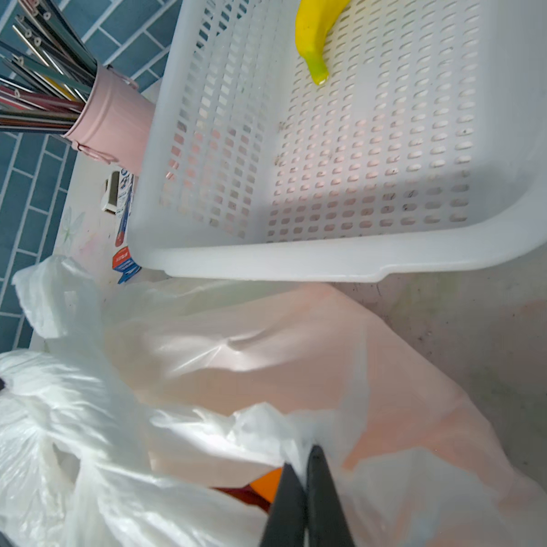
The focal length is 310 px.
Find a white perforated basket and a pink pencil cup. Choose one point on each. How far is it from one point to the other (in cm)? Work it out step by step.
White perforated basket: pixel (426, 164), depth ≈ 21.9 cm
Pink pencil cup: pixel (107, 133), depth ≈ 35.7 cm
Gap across the image ≈ 32.6 cm
Depth gap = 35.7 - 21.9 = 13.8 cm
Distance = sqrt(gap across the image^2 + depth gap^2) = sqrt(32.6^2 + 13.8^2) = 35.4 cm
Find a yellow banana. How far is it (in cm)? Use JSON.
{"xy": [314, 35], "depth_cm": 27.9}
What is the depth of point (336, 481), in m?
0.09
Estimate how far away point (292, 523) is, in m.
0.07
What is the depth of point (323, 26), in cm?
28.2
